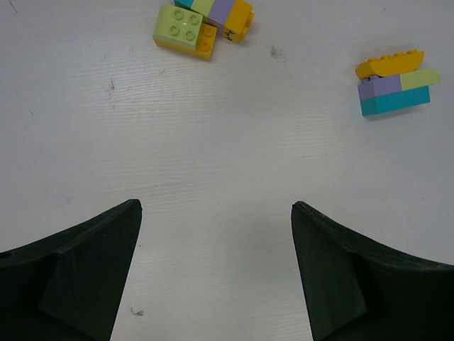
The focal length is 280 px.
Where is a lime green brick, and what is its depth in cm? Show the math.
Location: (179, 25)
Edges: (157, 20), (198, 32)
Apparent size = sqrt((198 - 157)**2 + (32 - 20)**2) = 43 px
Real size ~ 4.3 cm
Distance = focal length * real size / apparent size = 280 * 4.3 / 43 = 28.0 cm
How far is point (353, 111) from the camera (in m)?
0.335
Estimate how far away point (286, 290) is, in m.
0.353
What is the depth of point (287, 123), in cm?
33.1
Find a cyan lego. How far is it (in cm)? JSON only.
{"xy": [402, 99], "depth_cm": 30.6}
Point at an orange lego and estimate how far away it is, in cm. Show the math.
Location: (402, 63)
Edges: (388, 55), (392, 74)
Apparent size = sqrt((392 - 388)**2 + (74 - 55)**2) = 19 px
Real size ~ 2.2 cm
Distance = focal length * real size / apparent size = 280 * 2.2 / 19 = 32.4 cm
